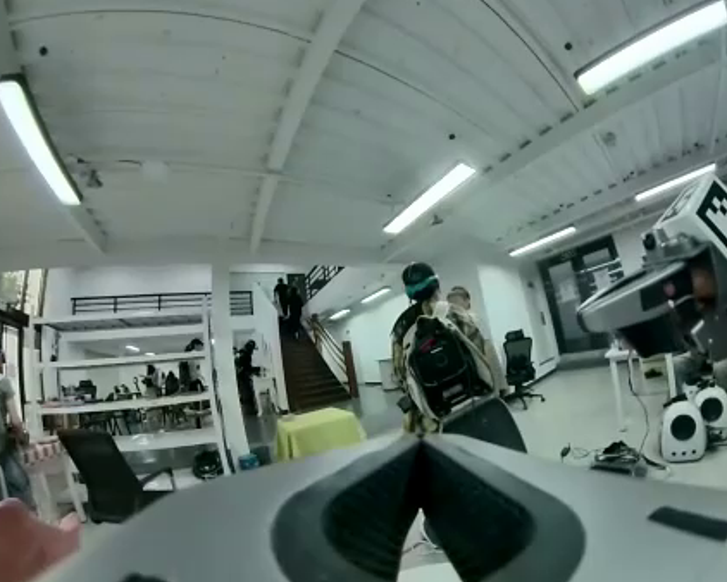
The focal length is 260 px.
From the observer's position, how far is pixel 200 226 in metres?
2.828

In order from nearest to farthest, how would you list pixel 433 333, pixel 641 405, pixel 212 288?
pixel 433 333 → pixel 641 405 → pixel 212 288

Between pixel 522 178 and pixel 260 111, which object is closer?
pixel 260 111

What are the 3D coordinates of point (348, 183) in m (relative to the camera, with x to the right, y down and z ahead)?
(-0.164, -1.051, 2.518)

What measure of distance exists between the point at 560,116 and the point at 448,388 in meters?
2.426

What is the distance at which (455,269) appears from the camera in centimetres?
424.0

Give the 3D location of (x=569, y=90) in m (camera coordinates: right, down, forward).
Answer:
(1.482, -1.625, 1.365)

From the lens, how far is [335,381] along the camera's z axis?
517.5cm

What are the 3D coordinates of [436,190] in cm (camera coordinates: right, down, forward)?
(57.9, -84.6, 204.4)

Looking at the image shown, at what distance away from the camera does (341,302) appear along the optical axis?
16.060 ft

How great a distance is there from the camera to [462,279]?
4133 mm

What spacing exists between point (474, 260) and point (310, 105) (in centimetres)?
326.5

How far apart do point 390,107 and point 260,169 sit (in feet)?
3.473

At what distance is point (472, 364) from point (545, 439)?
6.120ft

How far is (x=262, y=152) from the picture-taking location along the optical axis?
6.527 ft

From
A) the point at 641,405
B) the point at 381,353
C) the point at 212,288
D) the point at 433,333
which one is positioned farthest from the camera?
the point at 381,353

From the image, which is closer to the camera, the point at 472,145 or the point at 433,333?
the point at 433,333

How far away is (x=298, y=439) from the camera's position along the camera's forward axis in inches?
76.68

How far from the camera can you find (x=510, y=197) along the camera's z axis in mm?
2959

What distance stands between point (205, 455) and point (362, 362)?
3.363 metres

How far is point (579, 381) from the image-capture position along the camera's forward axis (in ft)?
10.438

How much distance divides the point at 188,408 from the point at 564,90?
4.970 meters

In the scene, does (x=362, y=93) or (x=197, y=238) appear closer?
(x=362, y=93)
